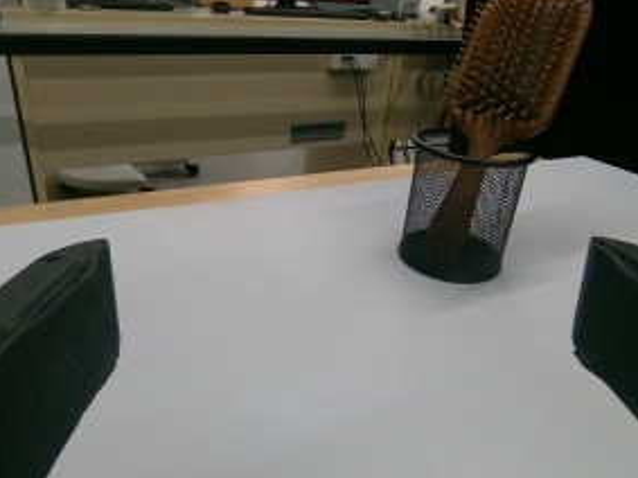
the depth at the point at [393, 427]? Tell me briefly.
The point at [393, 427] sits 24.6 cm from the camera.

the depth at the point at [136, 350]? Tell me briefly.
The point at [136, 350] sits 27.9 cm from the camera.

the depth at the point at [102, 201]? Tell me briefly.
The point at [102, 201] sits 51.1 cm from the camera.

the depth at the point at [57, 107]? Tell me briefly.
The point at [57, 107] sits 128.0 cm from the camera.

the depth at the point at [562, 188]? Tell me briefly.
The point at [562, 188] sits 59.2 cm from the camera.

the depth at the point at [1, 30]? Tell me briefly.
The point at [1, 30] sits 111.0 cm from the camera.

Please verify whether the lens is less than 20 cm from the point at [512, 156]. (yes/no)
No

